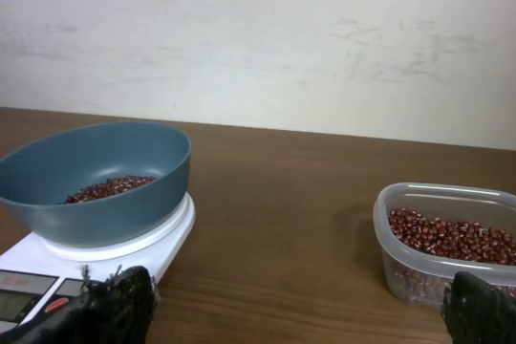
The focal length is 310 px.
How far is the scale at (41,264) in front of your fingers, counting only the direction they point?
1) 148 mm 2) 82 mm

1

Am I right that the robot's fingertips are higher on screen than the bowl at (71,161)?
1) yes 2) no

2

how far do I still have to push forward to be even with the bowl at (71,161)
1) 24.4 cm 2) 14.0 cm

1

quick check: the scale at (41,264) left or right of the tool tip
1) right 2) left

2

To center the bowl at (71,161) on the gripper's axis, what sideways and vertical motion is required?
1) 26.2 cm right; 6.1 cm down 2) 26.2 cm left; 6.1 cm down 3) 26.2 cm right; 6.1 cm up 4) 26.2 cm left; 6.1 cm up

2

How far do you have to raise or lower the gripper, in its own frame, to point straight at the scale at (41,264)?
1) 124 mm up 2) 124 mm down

2

